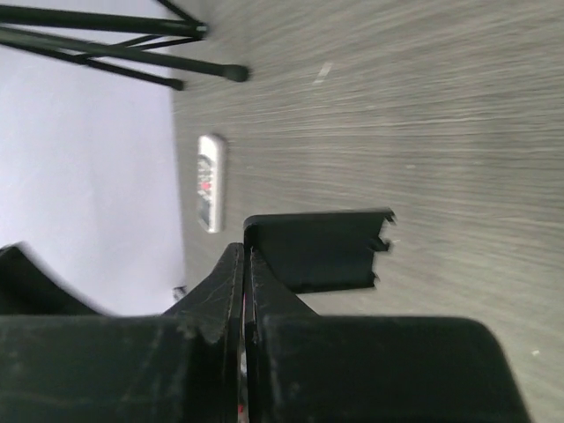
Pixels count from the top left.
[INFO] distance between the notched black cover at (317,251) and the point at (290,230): 1.4 centimetres.
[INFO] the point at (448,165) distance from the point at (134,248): 66.5 centimetres.
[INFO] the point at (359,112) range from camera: 28.6 centimetres.
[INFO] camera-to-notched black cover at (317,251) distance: 14.1 centimetres.
